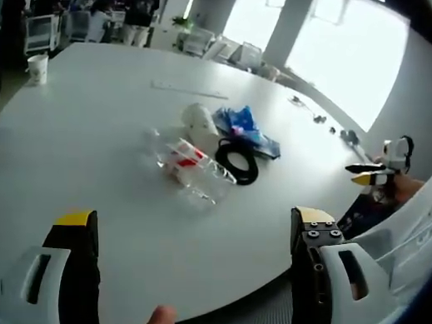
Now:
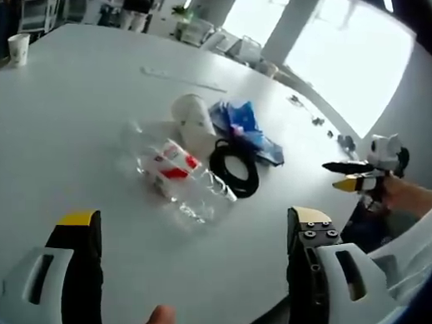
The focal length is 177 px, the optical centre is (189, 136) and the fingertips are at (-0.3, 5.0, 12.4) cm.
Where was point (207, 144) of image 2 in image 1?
[212, 142]
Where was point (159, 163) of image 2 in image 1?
[175, 156]
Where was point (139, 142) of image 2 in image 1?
[157, 142]
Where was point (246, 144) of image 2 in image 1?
[246, 142]
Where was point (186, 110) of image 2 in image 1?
[192, 116]
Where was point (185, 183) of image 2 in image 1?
[195, 170]
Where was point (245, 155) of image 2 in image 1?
[246, 151]
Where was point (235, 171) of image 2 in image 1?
[238, 164]
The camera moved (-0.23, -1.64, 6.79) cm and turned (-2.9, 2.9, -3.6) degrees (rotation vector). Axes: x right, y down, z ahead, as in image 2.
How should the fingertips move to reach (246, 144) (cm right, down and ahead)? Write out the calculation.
Same point in image 1: (246, 142)
Lens distortion: small
Without the rotation = (246, 142) rotated by (2.9, -2.9, 3.6) degrees = (236, 136)
Parallax in x = 236 − 246 = -10 px
Pixels from centre = 236 − 189 = 47 px
Depth = (focal length × move right − pixels from centre × move ahead) ÷ parallax = (177 × (-0.23) − 47 × 6.79) ÷ (-10) = (-40.71 − 319.13) ÷ (-10) = -359.84 ÷ (-10) = 36.0 cm
Right of the camera ≈ 12.2 cm
Down from the camera ≈ 1.6 cm
From the fingertips = (right, down, depth) − fingertips = (12.2, 1.6, 36.0) − (-0.3, 5.0, 12.4) = (12.5, -3.4, 23.6) cm
Is that point where the fingertips would close? no
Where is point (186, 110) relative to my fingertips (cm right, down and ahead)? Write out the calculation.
Same point in image 1: (192, 116)
Lens distortion: small
Without the rotation = (192, 116) rotated by (2.9, -2.9, 3.6) degrees = (185, 107)
Parallax in y = 107 − 110 = -3 px, too small to triangulate
Depth ≈ 29.5 cm
Right of the camera = (x − centre x) × depth ÷ focal length = (186 − 189) × 29.5 ÷ 177 = -0.5 cm
Down from the camera = (y − centre y) × depth ÷ focal length = (110 − 136) × 29.5 ÷ 177 = -4.3 cm
From the fingertips = (right, down, depth) − fingertips = (-0.5, -4.3, 29.5) − (-0.3, 5.0, 12.4) = (-0.2, -9.3, 17.1) cm
Is that point where the fingertips would close? no
